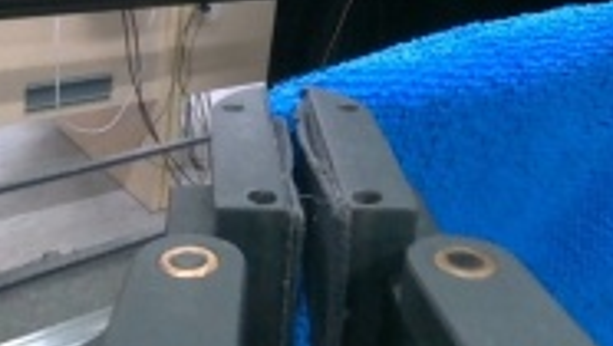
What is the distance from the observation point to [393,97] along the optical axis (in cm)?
12.8

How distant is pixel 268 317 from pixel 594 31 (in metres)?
0.114

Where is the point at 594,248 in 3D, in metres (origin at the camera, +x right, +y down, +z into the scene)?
(0.069, 0.018, 0.187)

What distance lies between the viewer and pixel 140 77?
5.298ft

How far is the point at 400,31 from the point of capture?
155.0 centimetres

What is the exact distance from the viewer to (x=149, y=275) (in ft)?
0.220

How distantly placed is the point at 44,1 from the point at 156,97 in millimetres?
636

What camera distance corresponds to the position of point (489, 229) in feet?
0.548

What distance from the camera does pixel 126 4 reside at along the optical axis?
3.756 ft

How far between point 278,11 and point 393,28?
0.255m

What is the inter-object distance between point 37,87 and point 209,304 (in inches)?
59.35

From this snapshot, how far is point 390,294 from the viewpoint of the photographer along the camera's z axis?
80 millimetres

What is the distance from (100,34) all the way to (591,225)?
1.438 meters

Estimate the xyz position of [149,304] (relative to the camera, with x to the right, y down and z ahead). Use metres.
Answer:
(-0.014, 0.012, 0.063)

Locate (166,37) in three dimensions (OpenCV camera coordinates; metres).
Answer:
(-0.323, -0.310, 1.600)

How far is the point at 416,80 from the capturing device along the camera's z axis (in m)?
0.132

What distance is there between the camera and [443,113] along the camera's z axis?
0.442 feet

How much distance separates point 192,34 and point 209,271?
1.630 m
